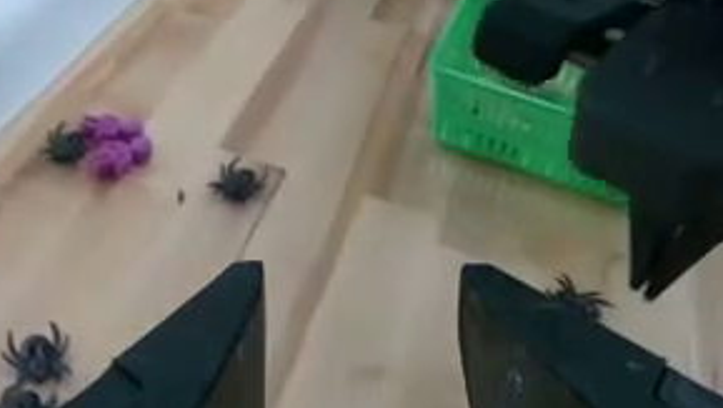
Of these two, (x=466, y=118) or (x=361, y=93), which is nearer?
(x=466, y=118)

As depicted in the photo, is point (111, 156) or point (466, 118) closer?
point (111, 156)

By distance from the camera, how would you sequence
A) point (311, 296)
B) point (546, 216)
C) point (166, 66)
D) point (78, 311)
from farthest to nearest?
point (166, 66) → point (546, 216) → point (311, 296) → point (78, 311)

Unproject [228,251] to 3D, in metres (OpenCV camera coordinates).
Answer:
(-0.066, 0.023, 0.395)

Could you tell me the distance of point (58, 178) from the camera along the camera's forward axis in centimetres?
40.9

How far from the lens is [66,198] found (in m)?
0.400

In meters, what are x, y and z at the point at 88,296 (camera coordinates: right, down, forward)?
(-0.124, 0.042, 0.360)

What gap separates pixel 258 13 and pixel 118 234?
9.09 inches

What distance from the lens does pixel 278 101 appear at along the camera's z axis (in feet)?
1.610

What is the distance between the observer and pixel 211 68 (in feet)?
1.650

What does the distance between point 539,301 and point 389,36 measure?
0.488 m

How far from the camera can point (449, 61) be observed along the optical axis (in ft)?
1.602

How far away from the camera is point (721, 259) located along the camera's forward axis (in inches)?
17.92

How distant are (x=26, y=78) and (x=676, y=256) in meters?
0.339

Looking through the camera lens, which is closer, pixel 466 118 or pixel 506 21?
pixel 506 21

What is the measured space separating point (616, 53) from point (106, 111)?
12.12 inches

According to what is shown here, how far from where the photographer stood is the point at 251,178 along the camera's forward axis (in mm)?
433

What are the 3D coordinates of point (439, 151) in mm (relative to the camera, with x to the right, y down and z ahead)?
(44, -31, 482)

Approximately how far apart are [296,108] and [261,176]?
6.7 centimetres

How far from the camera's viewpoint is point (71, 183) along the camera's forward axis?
40.8 centimetres

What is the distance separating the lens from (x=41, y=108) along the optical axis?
1.463 ft

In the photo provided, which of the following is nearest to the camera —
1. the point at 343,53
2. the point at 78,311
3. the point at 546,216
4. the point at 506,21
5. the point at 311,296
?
the point at 506,21

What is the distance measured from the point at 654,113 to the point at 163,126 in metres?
0.297
